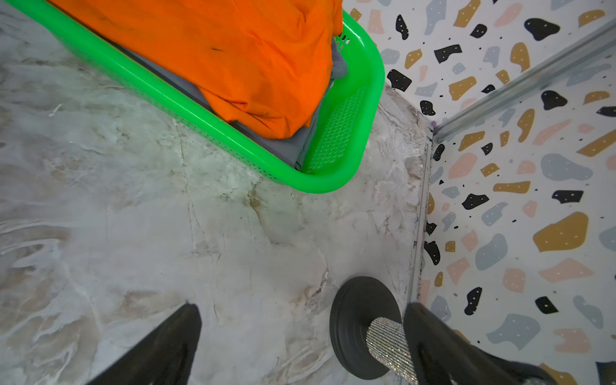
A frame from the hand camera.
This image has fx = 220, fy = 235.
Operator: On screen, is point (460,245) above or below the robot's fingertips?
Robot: above
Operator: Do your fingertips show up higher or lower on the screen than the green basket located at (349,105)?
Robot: lower
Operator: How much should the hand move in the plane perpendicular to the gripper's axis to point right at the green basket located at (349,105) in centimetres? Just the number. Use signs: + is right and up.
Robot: (+6.5, +5.2)
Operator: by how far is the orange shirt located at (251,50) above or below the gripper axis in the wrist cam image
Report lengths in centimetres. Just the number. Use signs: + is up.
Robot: +11.3
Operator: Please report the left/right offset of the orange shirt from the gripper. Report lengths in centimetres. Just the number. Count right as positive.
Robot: -6.4
